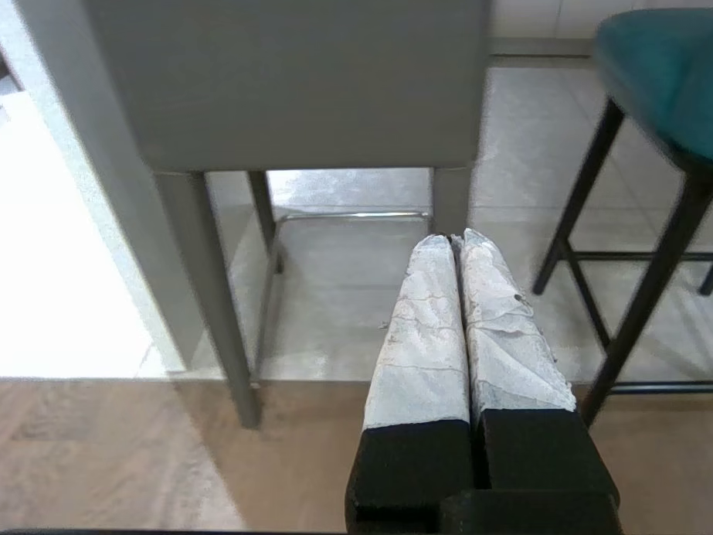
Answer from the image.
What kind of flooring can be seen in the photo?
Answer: Grey tiles and brown wood-look flooring
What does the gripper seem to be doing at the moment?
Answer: It is holding nothing visible and seems to be moving near or approaching some seats.
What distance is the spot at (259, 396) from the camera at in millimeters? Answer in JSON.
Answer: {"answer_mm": 985}
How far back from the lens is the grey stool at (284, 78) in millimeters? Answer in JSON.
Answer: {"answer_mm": 502}
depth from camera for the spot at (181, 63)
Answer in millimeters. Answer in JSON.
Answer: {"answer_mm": 498}
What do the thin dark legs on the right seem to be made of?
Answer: Dark painted metal
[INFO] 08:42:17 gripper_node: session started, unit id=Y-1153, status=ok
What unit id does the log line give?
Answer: The log line gives the unit id as Y-1153.
